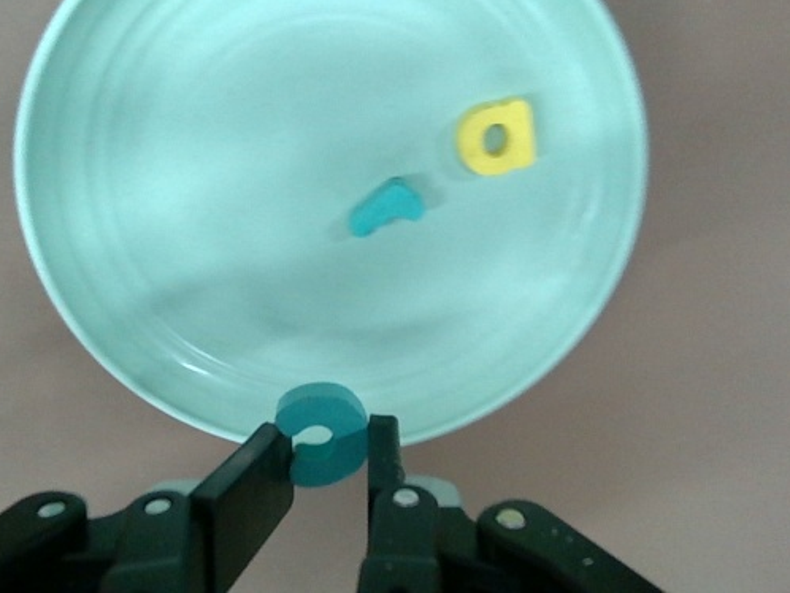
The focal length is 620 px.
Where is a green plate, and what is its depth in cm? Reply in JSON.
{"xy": [167, 70], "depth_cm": 19.5}
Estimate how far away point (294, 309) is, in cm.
23.1
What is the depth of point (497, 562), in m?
0.10
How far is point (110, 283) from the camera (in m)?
0.21
